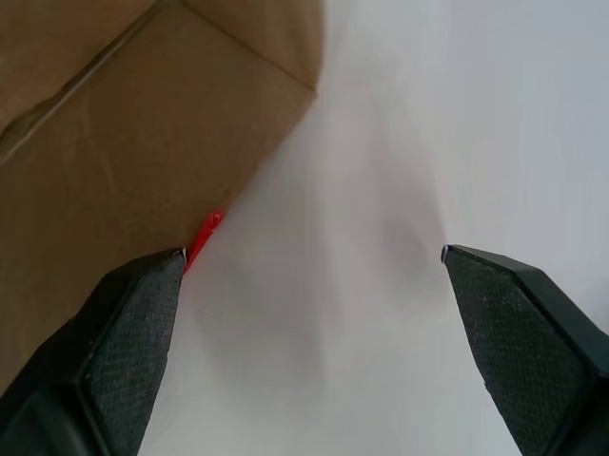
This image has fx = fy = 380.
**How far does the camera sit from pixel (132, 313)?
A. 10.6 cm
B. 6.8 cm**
B.

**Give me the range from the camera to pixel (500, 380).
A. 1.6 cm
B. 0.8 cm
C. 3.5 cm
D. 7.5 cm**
D.

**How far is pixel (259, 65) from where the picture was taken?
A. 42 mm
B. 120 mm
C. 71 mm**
B.

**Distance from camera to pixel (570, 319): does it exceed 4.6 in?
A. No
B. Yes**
A.

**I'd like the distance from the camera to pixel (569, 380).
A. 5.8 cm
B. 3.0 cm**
A.

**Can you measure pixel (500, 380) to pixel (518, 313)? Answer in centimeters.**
1.6 cm

